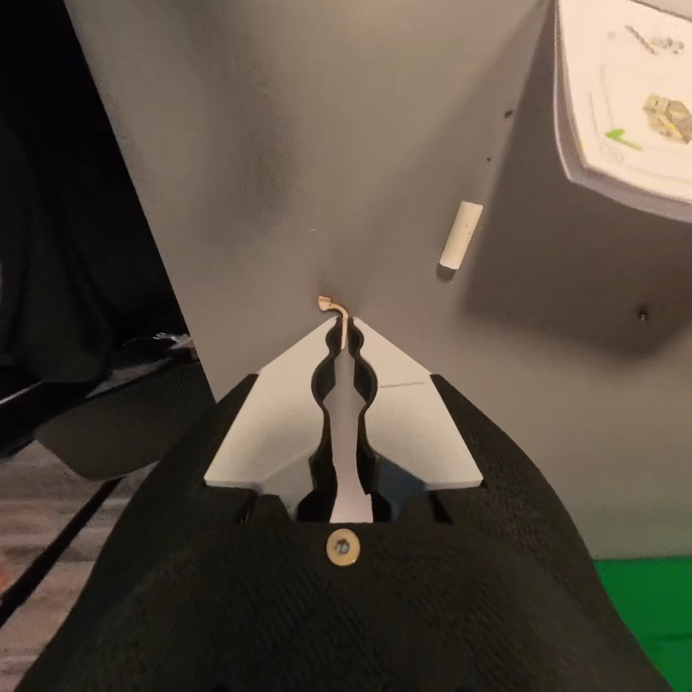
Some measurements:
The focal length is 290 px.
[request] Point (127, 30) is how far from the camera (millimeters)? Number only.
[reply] 106
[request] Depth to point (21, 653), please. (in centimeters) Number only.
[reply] 208.2
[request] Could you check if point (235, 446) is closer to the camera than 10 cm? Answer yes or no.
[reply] Yes.
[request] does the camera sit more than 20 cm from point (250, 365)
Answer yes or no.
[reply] No.
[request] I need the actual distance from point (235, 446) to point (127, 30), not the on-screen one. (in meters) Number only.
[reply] 0.153
